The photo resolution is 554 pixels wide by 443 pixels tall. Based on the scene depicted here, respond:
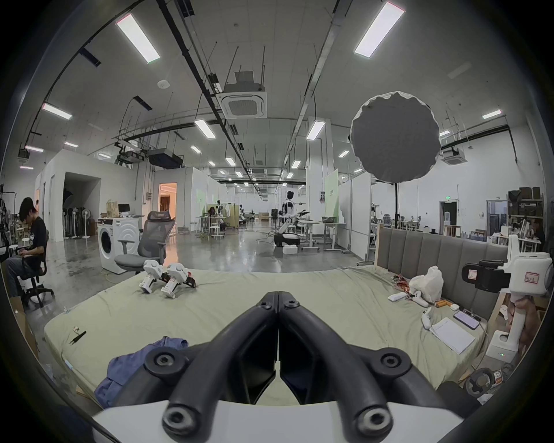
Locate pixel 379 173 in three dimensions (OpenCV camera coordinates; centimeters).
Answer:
(94.5, -44.7, 128.0)

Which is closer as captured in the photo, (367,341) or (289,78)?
(367,341)

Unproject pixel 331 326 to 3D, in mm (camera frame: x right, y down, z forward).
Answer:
(222, 435, 566)

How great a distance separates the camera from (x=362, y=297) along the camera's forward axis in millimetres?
779

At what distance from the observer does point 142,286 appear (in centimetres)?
67.9

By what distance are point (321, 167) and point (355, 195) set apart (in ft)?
10.40

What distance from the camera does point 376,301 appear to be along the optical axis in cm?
70.9

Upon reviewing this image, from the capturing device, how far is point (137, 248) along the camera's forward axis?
63.33 inches

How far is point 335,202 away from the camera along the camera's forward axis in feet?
13.40

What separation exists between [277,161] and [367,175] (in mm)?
6217

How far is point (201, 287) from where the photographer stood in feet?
2.92

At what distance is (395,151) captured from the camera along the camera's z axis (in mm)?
1070

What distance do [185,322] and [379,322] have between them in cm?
83.6

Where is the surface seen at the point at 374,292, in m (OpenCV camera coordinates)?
(0.579, 0.425, 0.807)

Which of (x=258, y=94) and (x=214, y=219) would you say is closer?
(x=258, y=94)

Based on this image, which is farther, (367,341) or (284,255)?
(284,255)

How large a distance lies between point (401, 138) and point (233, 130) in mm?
7630

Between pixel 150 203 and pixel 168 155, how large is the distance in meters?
2.48

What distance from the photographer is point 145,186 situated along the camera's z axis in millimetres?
5702

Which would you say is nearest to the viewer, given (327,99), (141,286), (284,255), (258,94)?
(141,286)

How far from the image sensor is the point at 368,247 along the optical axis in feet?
9.10

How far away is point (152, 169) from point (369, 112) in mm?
8573

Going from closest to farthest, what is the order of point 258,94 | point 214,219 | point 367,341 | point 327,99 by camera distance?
point 367,341 < point 258,94 < point 327,99 < point 214,219
